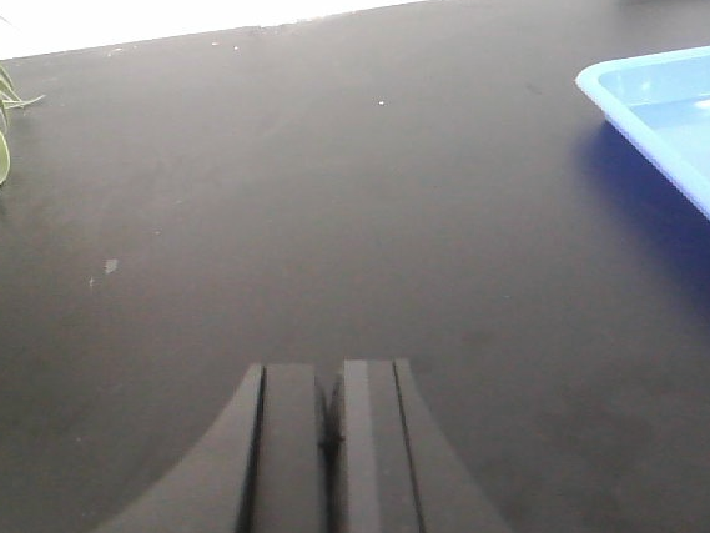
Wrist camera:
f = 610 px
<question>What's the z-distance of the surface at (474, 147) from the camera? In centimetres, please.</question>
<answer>44.5 centimetres</answer>
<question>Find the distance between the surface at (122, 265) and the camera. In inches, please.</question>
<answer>14.8 inches</answer>
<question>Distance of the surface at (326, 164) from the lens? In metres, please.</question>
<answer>0.452 metres</answer>
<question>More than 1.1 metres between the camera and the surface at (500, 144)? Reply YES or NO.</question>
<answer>NO</answer>
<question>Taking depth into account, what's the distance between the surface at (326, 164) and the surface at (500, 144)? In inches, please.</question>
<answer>5.0 inches</answer>
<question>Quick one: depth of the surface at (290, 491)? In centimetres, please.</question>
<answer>8.3 centimetres</answer>
